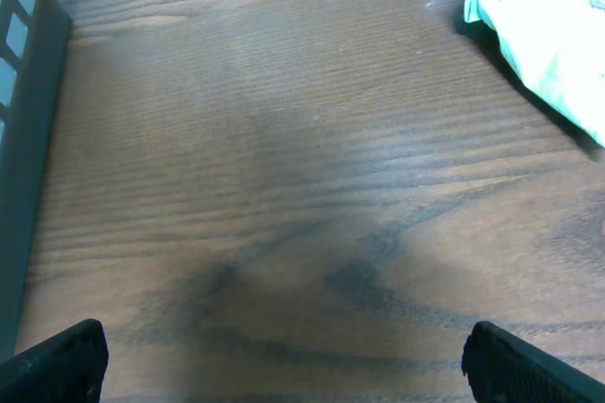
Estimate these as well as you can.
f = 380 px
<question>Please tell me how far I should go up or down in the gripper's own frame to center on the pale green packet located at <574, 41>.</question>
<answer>up: 6.6 centimeters</answer>
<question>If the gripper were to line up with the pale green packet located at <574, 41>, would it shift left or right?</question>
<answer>right</answer>
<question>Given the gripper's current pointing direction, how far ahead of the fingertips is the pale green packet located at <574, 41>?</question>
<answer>12.7 centimeters</answer>
